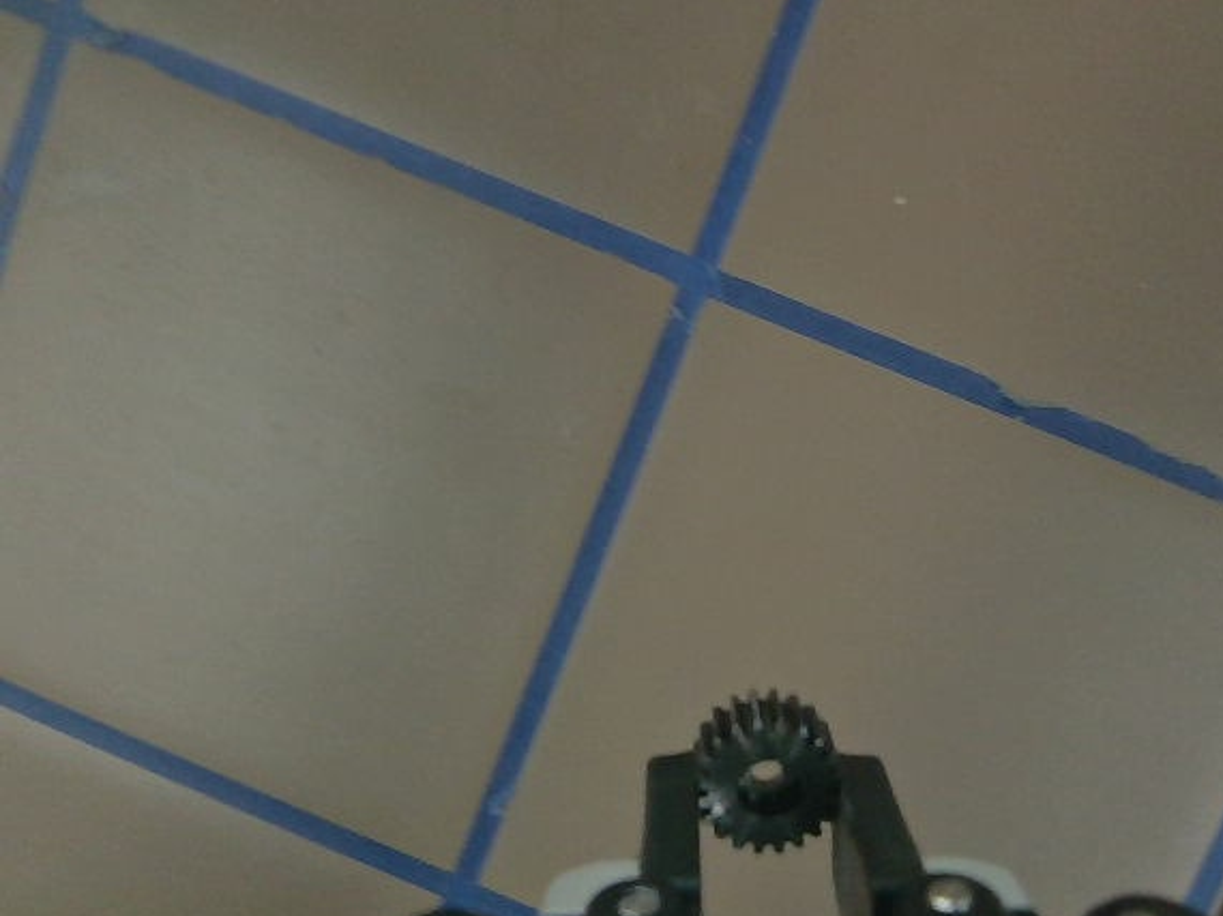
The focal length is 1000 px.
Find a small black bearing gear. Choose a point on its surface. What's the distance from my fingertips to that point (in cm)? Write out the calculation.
Where the fingertips would meet: at (764, 820), depth ≈ 16.0 cm
Small black bearing gear: at (764, 751), depth ≈ 14.6 cm
Ahead = object depth − fingertip depth = 14.6 − 16.0 = -1.4 cm
Right of the fingertips ≈ -0.1 cm
Down from the fingertips ≈ -1.5 cm
Distance = √(ahead² + right² + down²) = √((-1.4)² + (-0.1)² + (-1.5)²) = 2.1 cm
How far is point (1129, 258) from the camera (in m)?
0.33
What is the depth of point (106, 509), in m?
0.37
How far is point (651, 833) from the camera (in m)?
0.13
